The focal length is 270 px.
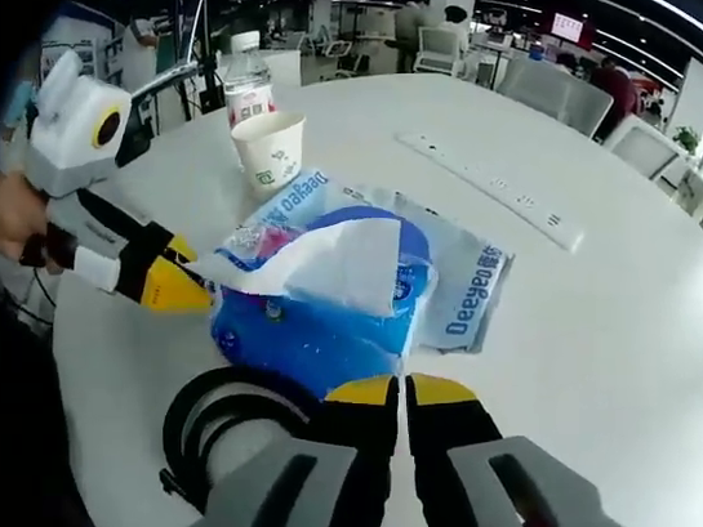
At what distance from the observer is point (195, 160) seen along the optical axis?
14.83 inches

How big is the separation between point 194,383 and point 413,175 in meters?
0.309

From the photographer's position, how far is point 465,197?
0.288 meters

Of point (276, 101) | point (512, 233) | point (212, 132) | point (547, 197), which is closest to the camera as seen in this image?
point (512, 233)

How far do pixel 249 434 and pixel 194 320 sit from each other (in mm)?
105

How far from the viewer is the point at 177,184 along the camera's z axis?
1.091ft

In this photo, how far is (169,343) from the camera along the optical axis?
18.3 cm

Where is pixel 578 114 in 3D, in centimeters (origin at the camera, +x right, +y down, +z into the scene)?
(70.0, -48.1, 54.5)

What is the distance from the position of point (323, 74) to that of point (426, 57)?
84.42 inches

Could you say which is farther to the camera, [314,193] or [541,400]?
[314,193]

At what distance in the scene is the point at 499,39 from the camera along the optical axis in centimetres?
184.9

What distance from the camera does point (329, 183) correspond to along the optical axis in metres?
0.280

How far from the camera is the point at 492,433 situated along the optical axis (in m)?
0.065

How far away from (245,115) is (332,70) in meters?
4.353

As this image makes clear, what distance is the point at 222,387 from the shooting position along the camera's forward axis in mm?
155

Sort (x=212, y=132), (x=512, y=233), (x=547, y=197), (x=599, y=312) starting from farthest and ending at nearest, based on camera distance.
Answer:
(x=212, y=132), (x=547, y=197), (x=512, y=233), (x=599, y=312)

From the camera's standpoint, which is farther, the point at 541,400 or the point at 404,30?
the point at 404,30

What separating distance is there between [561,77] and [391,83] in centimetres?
60.1

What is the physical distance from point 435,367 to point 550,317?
11.4 centimetres

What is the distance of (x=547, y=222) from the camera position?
10.32 inches

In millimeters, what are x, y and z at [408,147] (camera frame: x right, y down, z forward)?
(80, -171, 371)

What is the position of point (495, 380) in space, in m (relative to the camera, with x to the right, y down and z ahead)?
(0.096, 0.083, 0.157)

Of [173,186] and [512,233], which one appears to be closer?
[512,233]
